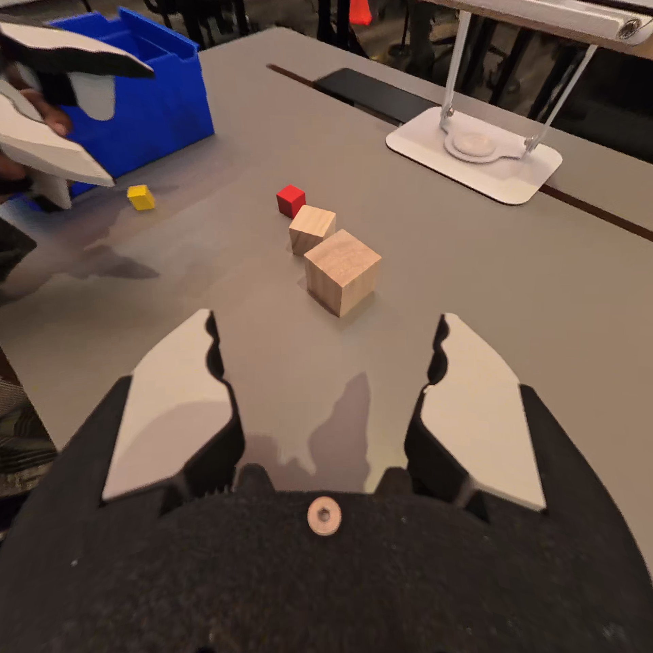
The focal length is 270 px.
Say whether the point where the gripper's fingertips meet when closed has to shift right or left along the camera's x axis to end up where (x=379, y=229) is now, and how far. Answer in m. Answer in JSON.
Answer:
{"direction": "right", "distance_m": 0.065}

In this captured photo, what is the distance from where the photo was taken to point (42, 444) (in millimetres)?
325

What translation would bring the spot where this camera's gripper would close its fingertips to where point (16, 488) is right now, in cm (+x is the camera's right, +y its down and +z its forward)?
(-31.3, 17.3, 13.2)

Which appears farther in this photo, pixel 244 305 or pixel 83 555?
pixel 244 305

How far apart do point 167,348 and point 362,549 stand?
84 mm

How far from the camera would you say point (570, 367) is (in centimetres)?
25.1

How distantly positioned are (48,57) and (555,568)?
14.81 inches

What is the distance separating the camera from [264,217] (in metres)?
0.345

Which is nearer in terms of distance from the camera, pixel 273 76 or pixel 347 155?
pixel 347 155

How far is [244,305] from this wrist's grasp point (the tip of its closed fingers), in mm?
162

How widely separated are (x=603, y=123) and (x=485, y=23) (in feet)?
3.808

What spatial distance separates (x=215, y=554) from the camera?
0.145 ft

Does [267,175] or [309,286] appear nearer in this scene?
[309,286]

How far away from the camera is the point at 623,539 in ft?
0.165

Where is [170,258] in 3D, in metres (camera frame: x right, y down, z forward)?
(-0.177, -0.078, 0.312)

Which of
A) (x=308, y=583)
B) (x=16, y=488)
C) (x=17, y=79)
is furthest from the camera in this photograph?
(x=16, y=488)

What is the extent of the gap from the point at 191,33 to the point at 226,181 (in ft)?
3.590

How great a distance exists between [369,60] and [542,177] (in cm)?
45.2

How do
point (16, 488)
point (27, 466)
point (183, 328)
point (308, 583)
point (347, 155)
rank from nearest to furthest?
point (308, 583), point (183, 328), point (16, 488), point (27, 466), point (347, 155)

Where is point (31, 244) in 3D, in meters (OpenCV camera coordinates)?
(-0.281, -0.078, 0.261)

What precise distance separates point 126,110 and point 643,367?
24.48 inches

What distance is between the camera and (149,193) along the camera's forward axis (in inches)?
13.45

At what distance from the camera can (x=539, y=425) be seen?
2.79 inches

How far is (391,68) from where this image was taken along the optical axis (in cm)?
55.6

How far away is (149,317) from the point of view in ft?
0.900

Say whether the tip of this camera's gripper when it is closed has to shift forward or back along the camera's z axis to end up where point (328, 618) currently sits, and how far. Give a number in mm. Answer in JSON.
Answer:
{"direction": "back", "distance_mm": 105}

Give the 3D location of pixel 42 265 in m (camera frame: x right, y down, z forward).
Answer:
(-0.316, -0.068, 0.305)
